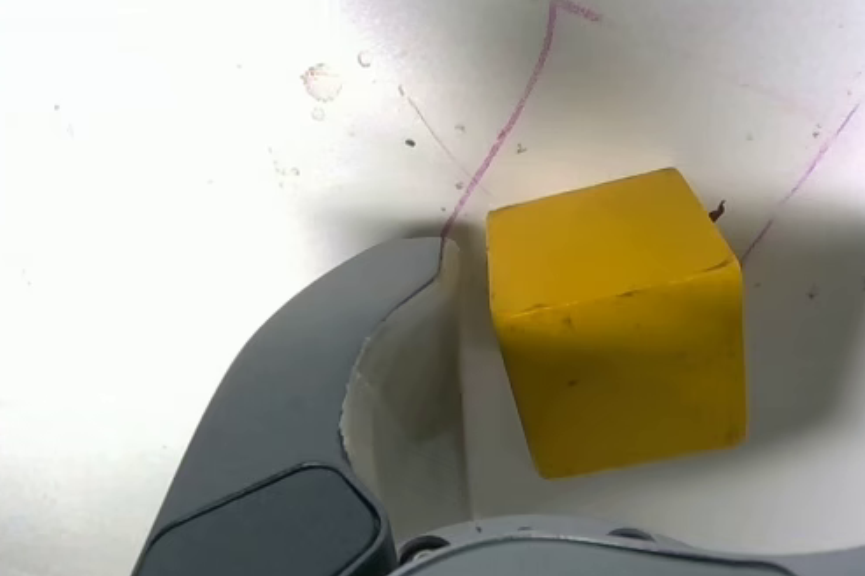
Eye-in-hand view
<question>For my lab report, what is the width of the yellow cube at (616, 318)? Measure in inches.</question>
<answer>1.6 in</answer>
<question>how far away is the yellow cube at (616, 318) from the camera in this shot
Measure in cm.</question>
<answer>11.3 cm</answer>
